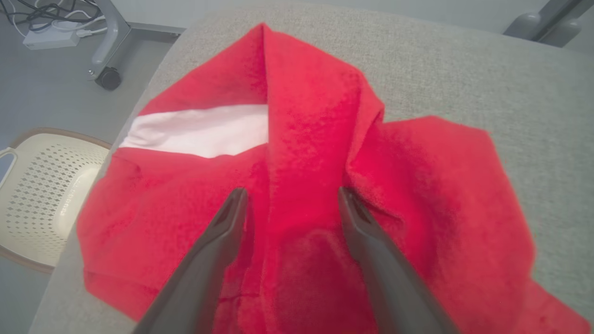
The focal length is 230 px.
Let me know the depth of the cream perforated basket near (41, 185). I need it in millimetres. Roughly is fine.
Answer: Roughly 481 millimeters.
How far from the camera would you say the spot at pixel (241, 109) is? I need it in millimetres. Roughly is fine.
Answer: Roughly 153 millimeters.
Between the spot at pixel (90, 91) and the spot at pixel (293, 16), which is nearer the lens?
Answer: The spot at pixel (293, 16).
